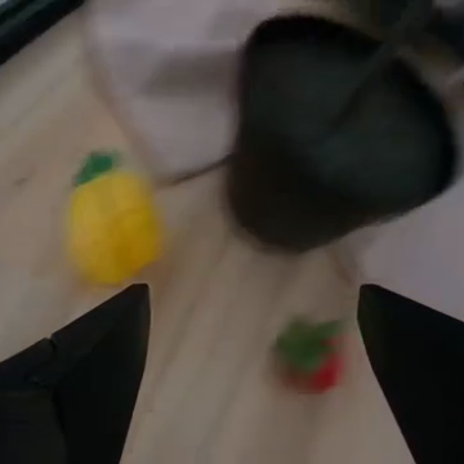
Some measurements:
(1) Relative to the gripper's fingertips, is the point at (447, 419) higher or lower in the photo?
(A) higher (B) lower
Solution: (B) lower
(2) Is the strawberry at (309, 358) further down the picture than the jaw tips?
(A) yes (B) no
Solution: (A) yes
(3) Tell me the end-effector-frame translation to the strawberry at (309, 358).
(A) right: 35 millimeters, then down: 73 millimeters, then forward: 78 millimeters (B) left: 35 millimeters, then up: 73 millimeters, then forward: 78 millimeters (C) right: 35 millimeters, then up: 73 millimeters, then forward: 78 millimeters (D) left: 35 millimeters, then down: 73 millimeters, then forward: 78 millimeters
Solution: (A) right: 35 millimeters, then down: 73 millimeters, then forward: 78 millimeters
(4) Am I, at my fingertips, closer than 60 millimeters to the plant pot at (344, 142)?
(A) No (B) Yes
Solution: (A) No
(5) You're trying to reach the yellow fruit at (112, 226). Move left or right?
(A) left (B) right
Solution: (A) left
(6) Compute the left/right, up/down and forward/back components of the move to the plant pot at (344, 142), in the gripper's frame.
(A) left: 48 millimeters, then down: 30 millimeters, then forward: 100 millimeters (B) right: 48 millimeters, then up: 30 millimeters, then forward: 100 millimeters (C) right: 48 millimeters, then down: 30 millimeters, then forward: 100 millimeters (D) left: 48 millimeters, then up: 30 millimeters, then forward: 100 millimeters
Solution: (B) right: 48 millimeters, then up: 30 millimeters, then forward: 100 millimeters
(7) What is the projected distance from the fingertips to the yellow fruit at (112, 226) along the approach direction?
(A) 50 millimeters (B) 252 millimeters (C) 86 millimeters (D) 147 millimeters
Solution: (C) 86 millimeters
